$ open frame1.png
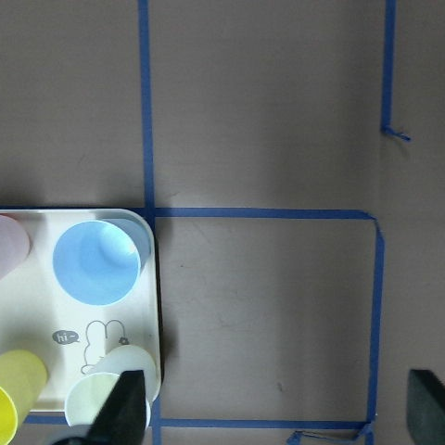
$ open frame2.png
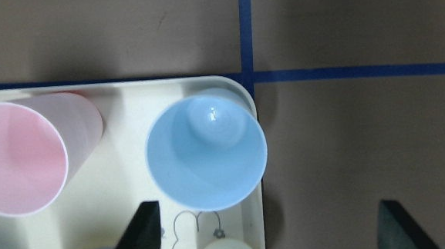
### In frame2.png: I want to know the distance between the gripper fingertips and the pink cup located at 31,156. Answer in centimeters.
~21.2 cm

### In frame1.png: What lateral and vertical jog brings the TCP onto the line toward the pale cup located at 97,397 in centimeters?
left: 16.7 cm; down: 14.9 cm

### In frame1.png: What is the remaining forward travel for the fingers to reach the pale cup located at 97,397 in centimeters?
~26.0 cm

